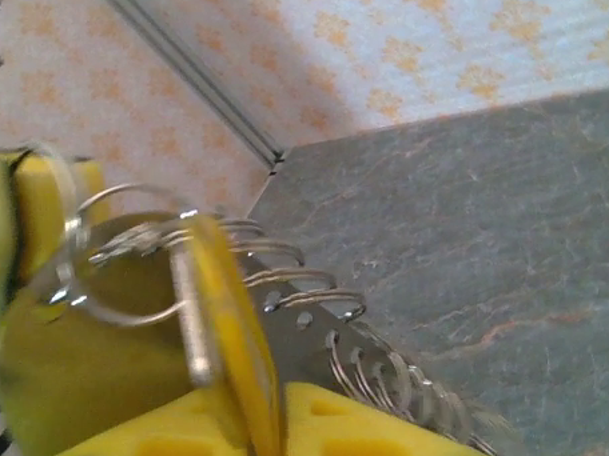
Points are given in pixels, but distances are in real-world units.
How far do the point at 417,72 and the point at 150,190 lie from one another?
429 millimetres

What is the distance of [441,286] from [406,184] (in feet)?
0.539

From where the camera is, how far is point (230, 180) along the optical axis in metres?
0.901

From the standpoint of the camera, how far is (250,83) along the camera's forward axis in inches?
32.12

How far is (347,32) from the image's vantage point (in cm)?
62.8

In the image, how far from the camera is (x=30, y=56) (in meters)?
0.688

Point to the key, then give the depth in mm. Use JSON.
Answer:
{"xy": [233, 328], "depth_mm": 76}

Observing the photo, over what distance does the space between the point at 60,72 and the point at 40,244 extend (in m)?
0.748

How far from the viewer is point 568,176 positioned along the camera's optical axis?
0.478 metres

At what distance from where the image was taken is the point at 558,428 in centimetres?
35.4

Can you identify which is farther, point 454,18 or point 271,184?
point 271,184

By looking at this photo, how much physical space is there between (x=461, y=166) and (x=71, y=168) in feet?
1.777

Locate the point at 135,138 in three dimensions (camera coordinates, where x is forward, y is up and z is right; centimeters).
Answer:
(79.0, 13.9, -26.2)

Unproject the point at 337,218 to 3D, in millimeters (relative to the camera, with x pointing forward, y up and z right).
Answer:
(665, 13, 41)

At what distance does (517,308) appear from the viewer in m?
0.427

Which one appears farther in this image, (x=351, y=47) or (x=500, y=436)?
(x=351, y=47)

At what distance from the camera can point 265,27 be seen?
691mm

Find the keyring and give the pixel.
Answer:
(103, 256)

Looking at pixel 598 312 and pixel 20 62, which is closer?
pixel 598 312
